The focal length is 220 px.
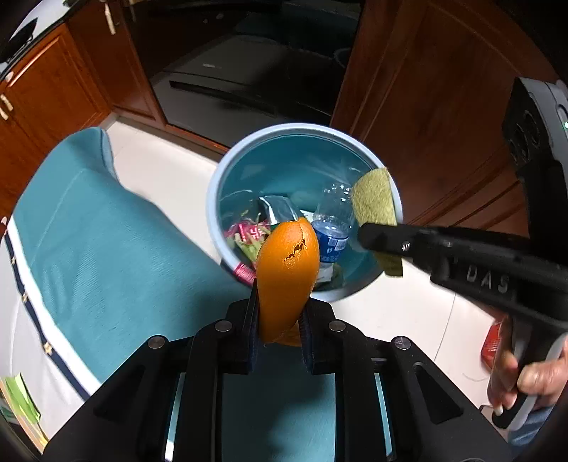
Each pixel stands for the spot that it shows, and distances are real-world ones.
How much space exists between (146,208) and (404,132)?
0.388 metres

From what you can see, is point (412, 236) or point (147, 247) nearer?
point (412, 236)

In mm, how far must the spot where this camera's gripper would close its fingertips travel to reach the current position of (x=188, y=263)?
75

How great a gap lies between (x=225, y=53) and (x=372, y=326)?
31.43 inches

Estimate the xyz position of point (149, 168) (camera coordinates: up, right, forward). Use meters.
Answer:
(0.247, -0.509, 0.740)

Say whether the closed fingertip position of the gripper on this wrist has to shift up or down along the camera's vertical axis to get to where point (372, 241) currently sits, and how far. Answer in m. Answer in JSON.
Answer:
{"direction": "up", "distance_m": 0.028}

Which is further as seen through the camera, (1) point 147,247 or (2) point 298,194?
(2) point 298,194

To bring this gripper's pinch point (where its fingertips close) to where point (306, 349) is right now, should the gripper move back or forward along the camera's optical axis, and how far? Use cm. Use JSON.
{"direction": "back", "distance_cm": 5.5}

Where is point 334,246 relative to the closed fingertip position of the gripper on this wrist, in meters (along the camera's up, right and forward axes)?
(0.012, 0.083, 0.178)

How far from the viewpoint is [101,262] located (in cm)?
14.5

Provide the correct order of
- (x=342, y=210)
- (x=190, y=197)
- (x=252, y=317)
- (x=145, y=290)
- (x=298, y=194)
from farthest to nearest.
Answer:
(x=190, y=197) → (x=298, y=194) → (x=342, y=210) → (x=145, y=290) → (x=252, y=317)

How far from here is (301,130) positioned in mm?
271

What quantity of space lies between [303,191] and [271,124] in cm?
19.1

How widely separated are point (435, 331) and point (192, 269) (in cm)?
81.7

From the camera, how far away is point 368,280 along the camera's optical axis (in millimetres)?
205

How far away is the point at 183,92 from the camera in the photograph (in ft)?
1.562

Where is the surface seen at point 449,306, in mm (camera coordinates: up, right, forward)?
(-285, 648, 594)

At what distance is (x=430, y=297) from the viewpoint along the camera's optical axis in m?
0.606

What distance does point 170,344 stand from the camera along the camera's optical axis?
0.069 meters

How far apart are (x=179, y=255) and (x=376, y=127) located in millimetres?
358

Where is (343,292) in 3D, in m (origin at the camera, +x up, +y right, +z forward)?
(-0.059, 0.064, 0.199)

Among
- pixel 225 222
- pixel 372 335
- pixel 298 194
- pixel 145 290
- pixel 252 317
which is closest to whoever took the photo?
pixel 252 317

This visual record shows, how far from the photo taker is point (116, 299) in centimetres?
13.6

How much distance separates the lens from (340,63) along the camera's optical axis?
248 millimetres

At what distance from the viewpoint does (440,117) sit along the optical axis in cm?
22.8

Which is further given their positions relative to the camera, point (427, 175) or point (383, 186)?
point (427, 175)

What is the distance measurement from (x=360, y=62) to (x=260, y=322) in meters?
0.340
